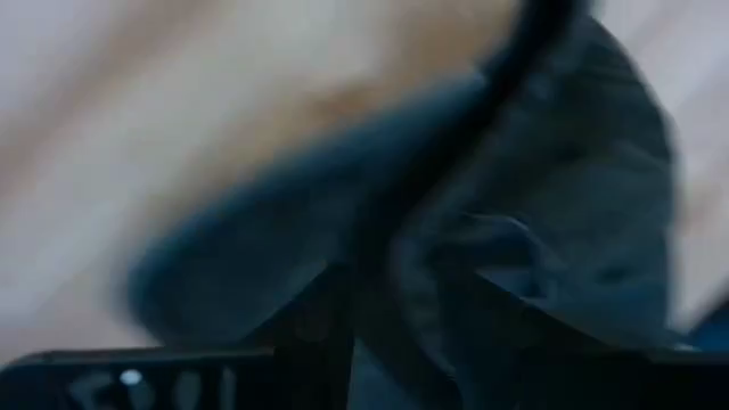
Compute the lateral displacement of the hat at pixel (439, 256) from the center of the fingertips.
The sideways correction needed to align the end effector with the hat at pixel (439, 256) is 2.1 centimeters right.
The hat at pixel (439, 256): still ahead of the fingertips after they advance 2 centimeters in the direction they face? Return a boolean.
true
